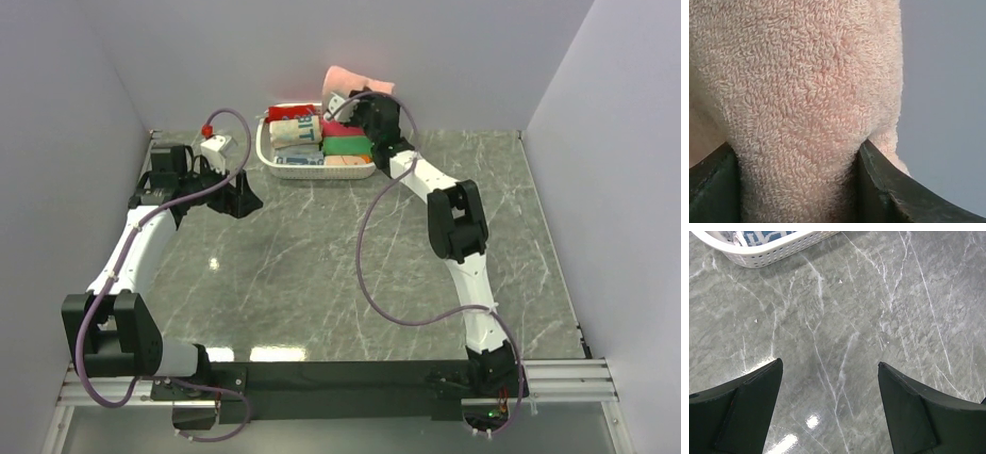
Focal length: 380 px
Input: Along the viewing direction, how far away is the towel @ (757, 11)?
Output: 10.3 cm
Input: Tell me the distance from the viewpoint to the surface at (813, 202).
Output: 11.8 cm
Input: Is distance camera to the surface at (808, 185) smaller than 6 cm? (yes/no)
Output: No
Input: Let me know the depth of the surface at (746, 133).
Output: 11.0 cm
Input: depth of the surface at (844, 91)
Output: 11.5 cm
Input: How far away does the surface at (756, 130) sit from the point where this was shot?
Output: 11.0 cm
